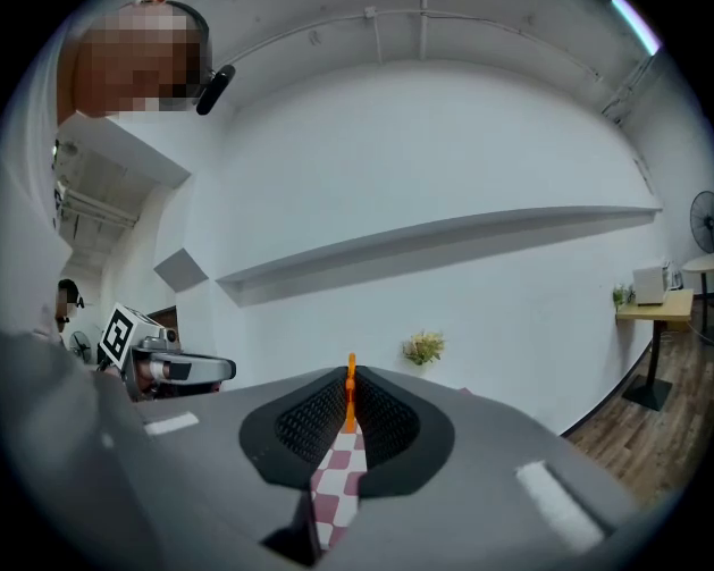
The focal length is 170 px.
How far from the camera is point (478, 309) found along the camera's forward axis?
2.217ft

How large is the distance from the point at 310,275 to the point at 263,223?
0.332 metres

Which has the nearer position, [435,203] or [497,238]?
[435,203]

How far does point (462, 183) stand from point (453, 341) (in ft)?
2.224

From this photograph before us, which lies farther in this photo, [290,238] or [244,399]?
[290,238]

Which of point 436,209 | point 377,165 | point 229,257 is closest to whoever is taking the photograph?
point 436,209

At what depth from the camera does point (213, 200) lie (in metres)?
0.768

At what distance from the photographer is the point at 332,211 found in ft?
2.161

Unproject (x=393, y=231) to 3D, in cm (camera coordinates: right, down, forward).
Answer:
(13.8, -20.7, 62.5)

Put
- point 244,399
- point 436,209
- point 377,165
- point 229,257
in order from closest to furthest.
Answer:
point 244,399 < point 436,209 < point 377,165 < point 229,257

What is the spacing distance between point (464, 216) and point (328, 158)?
0.655 meters

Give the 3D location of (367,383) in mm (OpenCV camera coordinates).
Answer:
(6, 58, 94)

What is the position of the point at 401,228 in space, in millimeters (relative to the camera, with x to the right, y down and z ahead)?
(166, -213, 615)

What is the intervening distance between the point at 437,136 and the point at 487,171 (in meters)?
0.290

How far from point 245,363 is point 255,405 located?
102.3 centimetres

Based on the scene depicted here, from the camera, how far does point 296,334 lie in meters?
0.802

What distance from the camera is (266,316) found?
839mm

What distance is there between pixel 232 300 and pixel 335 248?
66.1cm

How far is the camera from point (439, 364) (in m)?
0.681

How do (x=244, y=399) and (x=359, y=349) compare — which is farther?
(x=359, y=349)

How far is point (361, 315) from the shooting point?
2.494 feet

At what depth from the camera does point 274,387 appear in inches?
3.08

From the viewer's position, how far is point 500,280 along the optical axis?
0.669 meters
